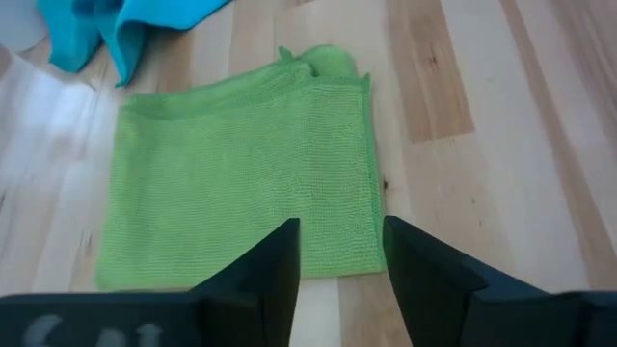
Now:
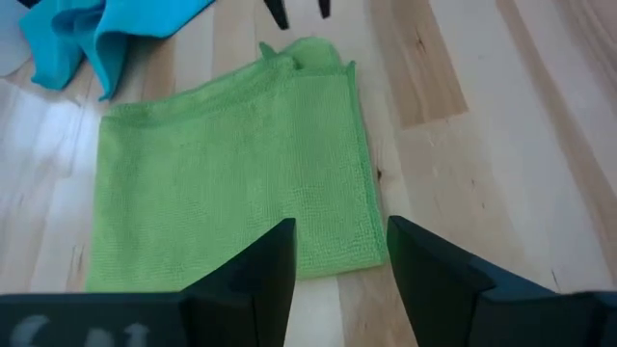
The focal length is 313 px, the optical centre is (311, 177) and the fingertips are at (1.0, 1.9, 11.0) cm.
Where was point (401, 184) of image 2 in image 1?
[405, 196]
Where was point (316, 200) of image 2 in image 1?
[324, 205]
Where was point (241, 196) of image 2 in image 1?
[252, 195]
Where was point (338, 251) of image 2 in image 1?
[342, 256]
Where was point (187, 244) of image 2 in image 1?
[198, 238]
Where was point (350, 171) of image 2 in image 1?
[358, 179]
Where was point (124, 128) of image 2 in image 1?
[140, 118]
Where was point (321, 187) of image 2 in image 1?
[329, 193]
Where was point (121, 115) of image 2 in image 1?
[137, 104]
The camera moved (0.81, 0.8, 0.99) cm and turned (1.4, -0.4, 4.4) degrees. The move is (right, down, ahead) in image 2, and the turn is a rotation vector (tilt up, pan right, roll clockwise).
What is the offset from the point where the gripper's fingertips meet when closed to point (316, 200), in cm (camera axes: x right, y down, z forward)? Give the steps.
Match in image 1: (324, 205)
Lens distortion: small
Without the rotation = (324, 205) rotated by (-1.4, 0.4, -4.4) degrees = (329, 212)
Disparity in x = 329 - 316 = 13 px
Pixels from centre = 329 - 311 = 18 px
Depth = (focal length * move right - pixels from centre * move ahead) / disparity = (313 * 0.81 - 18 * 0.99) / 13 = (253.53 - 17.82) / 13 = 235.71 / 13 = 18.1 cm
Right of the camera = (x - centre x) * depth / focal length = (316 - 311) * 18.1 / 313 = 0.3 cm
Down from the camera = (y - centre y) * depth / focal length = (200 - 177) * 18.1 / 313 = 1.3 cm
Offset = (right, down, depth) - fingertips = (0.3, 1.3, 18.1) - (1.0, 1.9, 11.0) = (-0.7, -0.6, 7.1) cm
Is that point where the fingertips would close? no
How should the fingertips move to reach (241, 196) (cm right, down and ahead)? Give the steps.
Match in image 1: (252, 195)
Lens distortion: small
Without the rotation = (252, 195) rotated by (-1.4, 0.4, -4.4) degrees = (256, 207)
Disparity in x = 256 - 241 = 15 px
Pixels from centre = 256 - 311 = -55 px
Depth = (focal length * move right - pixels from centre * move ahead) / disparity = (313 * 0.81 - (-55) * 0.99) / 15 = (253.53 - (-54.45)) / 15 = 307.98 / 15 = 20.5 cm
Right of the camera = (x - centre x) * depth / focal length = (241 - 311) * 20.5 / 313 = -4.6 cm
Down from the camera = (y - centre y) * depth / focal length = (196 - 177) * 20.5 / 313 = 1.2 cm
Offset = (right, down, depth) - fingertips = (-4.6, 1.2, 20.5) - (1.0, 1.9, 11.0) = (-5.6, -0.7, 9.5) cm
Is that point where the fingertips would close? no
